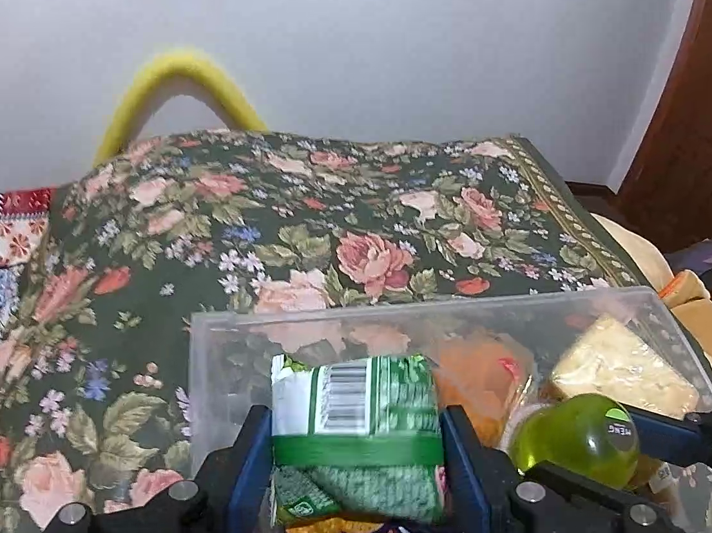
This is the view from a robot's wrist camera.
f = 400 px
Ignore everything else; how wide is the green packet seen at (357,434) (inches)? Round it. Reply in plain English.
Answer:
Around 2 inches, I'd say.
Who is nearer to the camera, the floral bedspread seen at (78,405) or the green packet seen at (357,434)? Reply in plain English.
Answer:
That would be the green packet.
